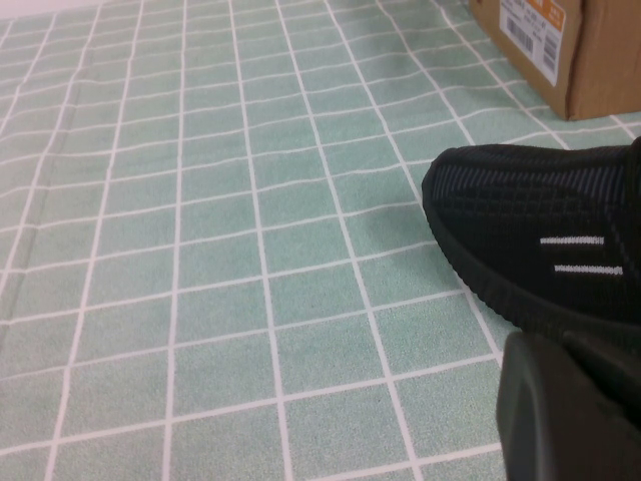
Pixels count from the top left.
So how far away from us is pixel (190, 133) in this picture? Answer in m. 0.436 m
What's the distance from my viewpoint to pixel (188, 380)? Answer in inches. 10.6 in
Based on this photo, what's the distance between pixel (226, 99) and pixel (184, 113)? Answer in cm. 3.4 cm
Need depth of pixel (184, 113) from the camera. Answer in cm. 45.9 cm
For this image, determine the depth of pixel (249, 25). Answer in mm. 578 mm
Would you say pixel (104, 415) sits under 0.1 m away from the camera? no
